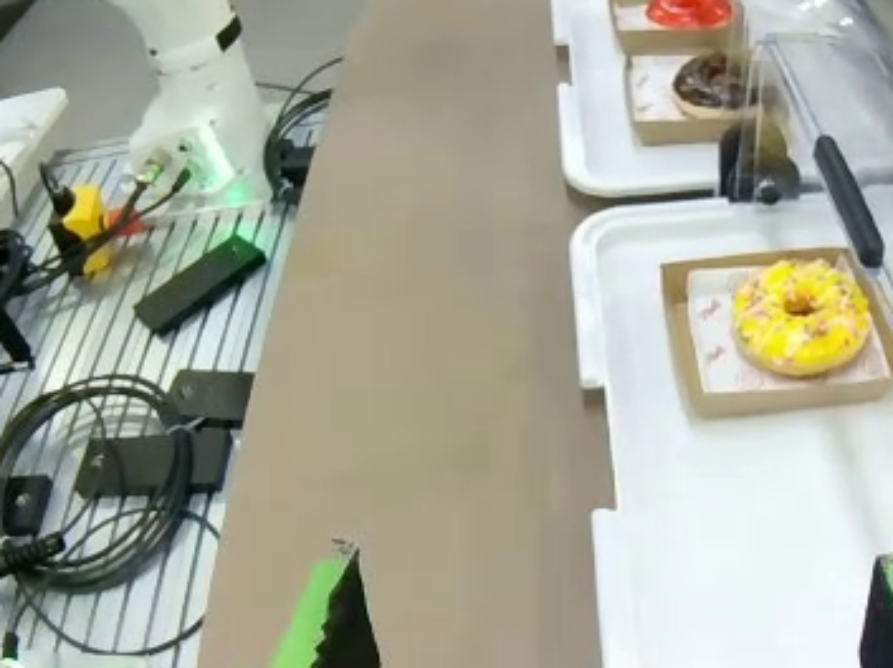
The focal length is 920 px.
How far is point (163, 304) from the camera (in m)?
0.93
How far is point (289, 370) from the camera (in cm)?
65.6
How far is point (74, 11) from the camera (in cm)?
353.8
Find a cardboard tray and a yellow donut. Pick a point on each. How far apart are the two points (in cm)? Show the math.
Cardboard tray: pixel (868, 378), depth: about 57.6 cm
Yellow donut: pixel (803, 320), depth: about 59.9 cm
Difference in the image plane: about 5.4 cm
Depth difference = 59.9 - 57.6 = 2.3 cm
Total distance = sqrt(difference in the image plane^2 + depth difference^2) = sqrt(5.4^2 + 2.3^2) = 5.9 cm
